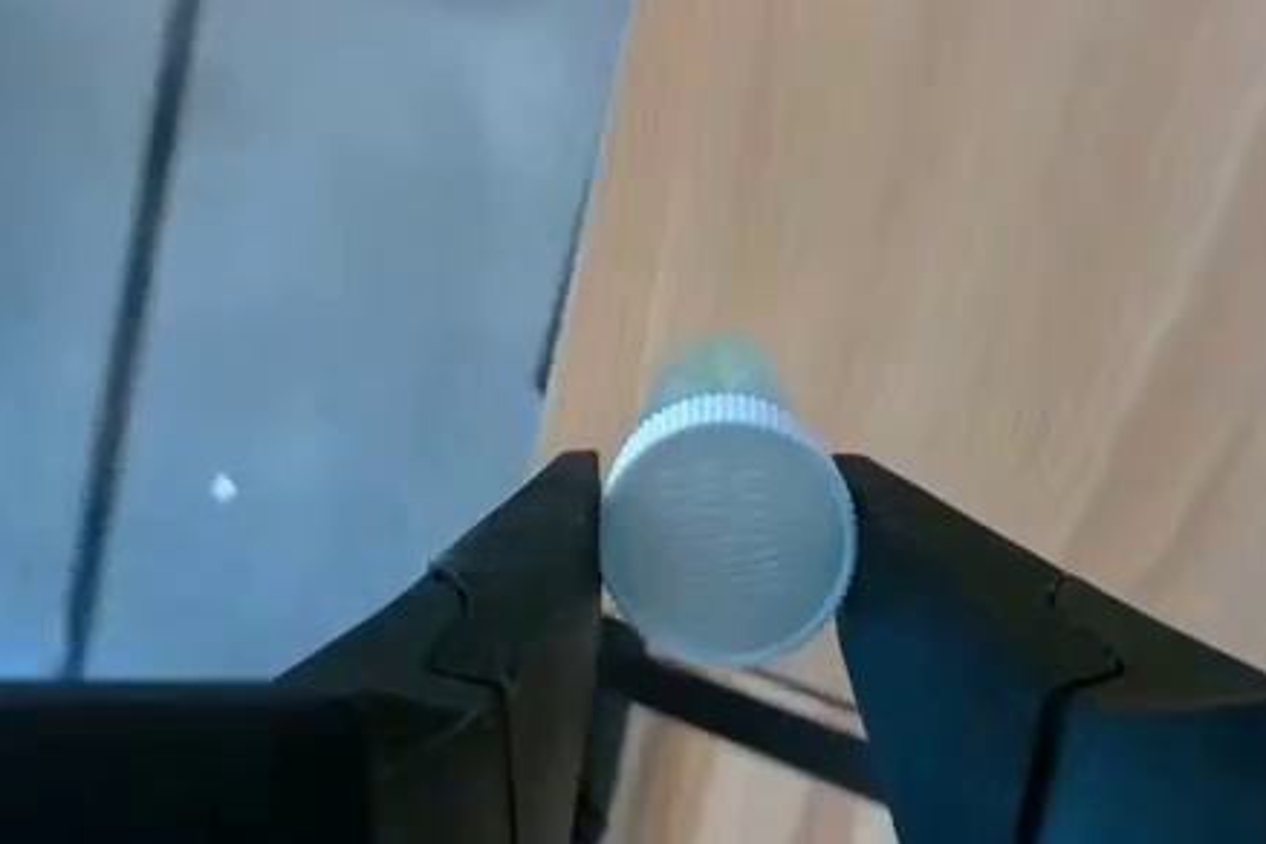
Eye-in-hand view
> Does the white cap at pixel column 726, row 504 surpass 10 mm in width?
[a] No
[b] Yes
b
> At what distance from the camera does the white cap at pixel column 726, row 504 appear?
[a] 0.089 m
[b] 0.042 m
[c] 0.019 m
a
